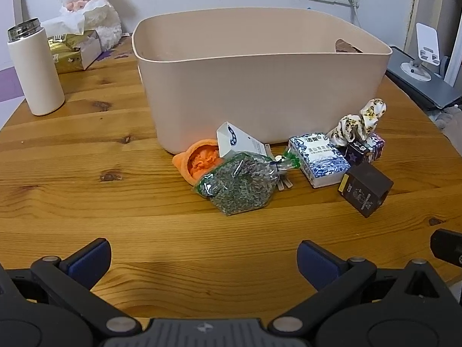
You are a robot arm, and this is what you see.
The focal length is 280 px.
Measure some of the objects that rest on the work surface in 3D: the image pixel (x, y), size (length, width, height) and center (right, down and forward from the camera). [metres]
1. small black box: [363, 186]; [0.045, 0.034, 0.033]; [0.133, 0.018, 0.260] m
2. green plastic bag: [244, 182]; [0.089, 0.030, 0.046]; [0.015, 0.012, 0.253] m

